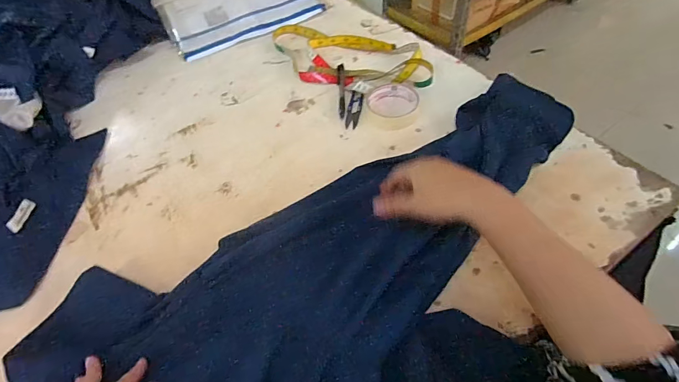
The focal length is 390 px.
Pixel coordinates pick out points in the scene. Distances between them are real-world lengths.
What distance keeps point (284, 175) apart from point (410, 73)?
0.29 m

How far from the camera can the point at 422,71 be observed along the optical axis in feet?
2.11

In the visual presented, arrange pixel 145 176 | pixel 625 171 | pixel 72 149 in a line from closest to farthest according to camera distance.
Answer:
pixel 625 171 → pixel 145 176 → pixel 72 149

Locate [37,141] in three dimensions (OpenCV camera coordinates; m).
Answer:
(-0.469, -0.077, 0.599)

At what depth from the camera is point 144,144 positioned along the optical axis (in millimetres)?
617

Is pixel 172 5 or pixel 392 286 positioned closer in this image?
pixel 392 286

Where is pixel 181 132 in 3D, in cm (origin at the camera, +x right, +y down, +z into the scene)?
(-25.8, -9.6, 63.0)

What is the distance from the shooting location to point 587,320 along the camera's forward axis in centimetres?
32.9

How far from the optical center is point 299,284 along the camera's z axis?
42.6 centimetres

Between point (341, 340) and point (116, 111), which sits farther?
point (116, 111)

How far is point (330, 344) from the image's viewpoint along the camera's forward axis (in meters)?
0.39

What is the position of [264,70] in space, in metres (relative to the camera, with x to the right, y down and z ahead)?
(-0.137, -0.220, 0.705)

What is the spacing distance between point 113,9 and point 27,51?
0.624 ft

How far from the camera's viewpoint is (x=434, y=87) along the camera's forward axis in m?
0.64

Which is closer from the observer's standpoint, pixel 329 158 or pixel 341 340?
pixel 341 340

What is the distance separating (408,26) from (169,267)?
5.542ft

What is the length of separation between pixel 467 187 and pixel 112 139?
0.56 metres

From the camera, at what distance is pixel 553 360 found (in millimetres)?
362

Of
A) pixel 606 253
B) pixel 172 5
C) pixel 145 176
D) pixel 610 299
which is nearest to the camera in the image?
pixel 610 299

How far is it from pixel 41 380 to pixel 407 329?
0.36m

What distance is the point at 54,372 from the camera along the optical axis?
37.8cm

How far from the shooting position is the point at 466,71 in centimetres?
66.0

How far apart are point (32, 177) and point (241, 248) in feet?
1.18
